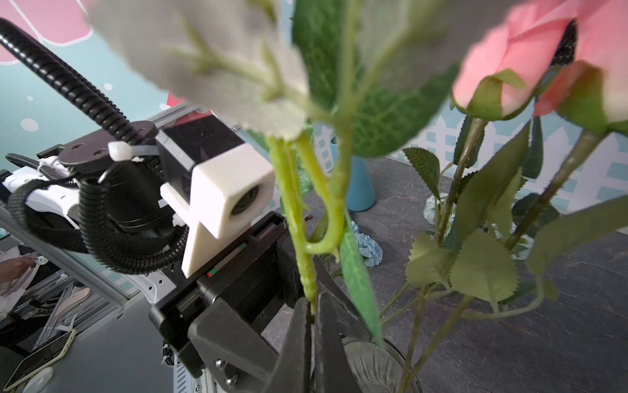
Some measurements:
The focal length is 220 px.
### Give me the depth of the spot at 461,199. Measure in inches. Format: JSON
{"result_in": 5.2}

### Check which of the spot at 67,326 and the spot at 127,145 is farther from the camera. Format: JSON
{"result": "spot at 67,326"}

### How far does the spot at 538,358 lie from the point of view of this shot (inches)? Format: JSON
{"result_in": 12.7}

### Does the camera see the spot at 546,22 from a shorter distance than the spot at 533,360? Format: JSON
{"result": true}

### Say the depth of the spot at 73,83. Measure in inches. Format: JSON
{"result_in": 4.1}

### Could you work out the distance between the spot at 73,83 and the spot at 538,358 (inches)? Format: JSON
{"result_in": 22.5}

